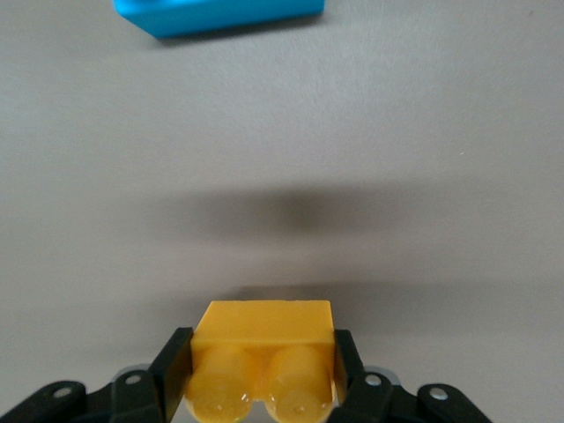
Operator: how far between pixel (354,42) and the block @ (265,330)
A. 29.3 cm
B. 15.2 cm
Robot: B
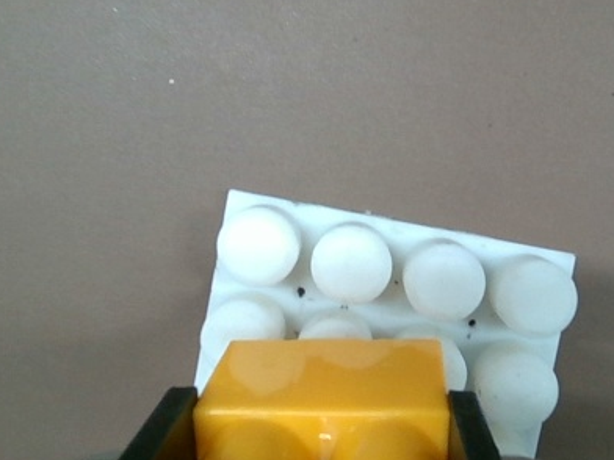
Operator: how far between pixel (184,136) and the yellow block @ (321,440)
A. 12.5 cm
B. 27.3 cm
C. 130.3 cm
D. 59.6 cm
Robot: A
